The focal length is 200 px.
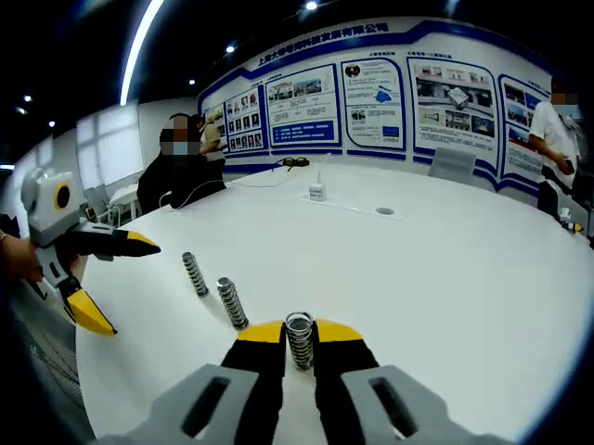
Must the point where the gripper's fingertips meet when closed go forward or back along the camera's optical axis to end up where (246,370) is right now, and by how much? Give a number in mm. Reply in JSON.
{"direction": "back", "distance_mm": 69}

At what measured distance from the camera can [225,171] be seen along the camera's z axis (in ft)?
12.837

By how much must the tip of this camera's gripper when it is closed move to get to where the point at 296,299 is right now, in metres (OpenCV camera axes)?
(-0.008, 0.014, 0.075)

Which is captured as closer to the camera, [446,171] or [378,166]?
[446,171]

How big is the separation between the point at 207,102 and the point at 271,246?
4.642 meters

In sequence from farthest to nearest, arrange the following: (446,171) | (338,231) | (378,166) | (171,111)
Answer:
(171,111)
(378,166)
(446,171)
(338,231)

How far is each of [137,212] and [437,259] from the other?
2427 mm

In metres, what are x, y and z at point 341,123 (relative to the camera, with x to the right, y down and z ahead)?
(0.475, -1.235, 2.011)

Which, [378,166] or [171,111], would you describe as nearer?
[378,166]

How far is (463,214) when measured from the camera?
360 mm

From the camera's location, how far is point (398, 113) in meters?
1.556

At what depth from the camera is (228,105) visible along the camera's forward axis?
296.8 centimetres

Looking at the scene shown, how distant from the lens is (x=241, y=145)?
3.222 m

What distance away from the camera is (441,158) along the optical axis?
49.13 inches

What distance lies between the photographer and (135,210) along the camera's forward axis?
54.41 inches

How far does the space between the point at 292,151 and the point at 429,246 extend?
263.9 cm

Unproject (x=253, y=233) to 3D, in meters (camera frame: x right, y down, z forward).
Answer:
(-0.086, 0.007, 0.353)

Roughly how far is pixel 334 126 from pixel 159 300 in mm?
2377

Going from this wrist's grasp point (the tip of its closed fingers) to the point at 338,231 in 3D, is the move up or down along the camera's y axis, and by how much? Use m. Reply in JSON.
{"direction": "up", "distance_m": 0.058}

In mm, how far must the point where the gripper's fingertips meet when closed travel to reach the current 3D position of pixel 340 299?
80

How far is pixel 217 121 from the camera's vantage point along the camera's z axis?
3.361 metres

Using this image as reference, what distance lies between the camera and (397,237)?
0.297 metres

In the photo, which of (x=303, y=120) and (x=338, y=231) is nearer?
(x=338, y=231)

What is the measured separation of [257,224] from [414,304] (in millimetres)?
311

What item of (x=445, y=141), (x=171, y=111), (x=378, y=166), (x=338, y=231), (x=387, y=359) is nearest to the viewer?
(x=387, y=359)

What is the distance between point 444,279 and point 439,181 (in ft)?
2.294

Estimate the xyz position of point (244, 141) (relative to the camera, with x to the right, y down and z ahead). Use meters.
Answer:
(-0.996, -1.569, 3.133)
